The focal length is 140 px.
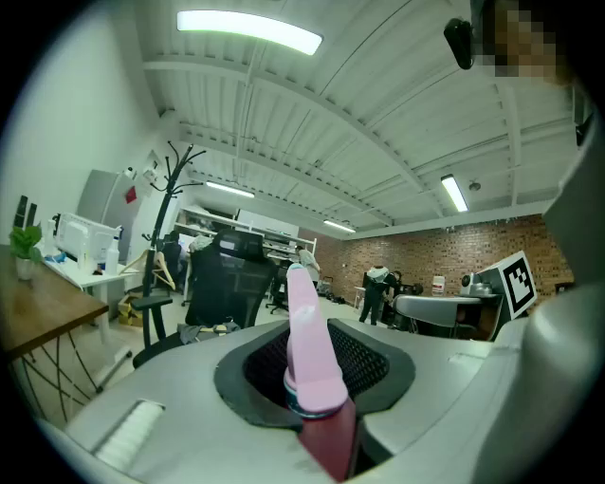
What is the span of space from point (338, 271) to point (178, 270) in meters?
4.33

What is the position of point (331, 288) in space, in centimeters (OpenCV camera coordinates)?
(100.1, 160.0, 479.8)

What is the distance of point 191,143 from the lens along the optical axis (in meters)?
1.80

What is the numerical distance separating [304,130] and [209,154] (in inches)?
77.56

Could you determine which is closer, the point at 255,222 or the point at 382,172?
the point at 382,172

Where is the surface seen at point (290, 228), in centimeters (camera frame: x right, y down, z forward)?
(-35.7, -41.6, 430.9)

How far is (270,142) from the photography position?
6.372ft

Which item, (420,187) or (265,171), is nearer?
(420,187)

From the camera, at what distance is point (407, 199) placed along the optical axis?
2.38 meters

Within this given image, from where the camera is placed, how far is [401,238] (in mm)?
2960

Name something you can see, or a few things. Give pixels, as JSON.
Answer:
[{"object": "bottle", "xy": [307, 350]}]

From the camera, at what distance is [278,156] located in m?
2.22

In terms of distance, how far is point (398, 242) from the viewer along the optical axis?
118.70 inches

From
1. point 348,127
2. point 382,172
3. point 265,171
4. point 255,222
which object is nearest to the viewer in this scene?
point 348,127

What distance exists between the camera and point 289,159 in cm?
227.6

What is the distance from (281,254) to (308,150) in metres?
2.56

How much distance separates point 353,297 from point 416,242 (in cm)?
225.0

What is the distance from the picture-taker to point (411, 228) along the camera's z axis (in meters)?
2.77
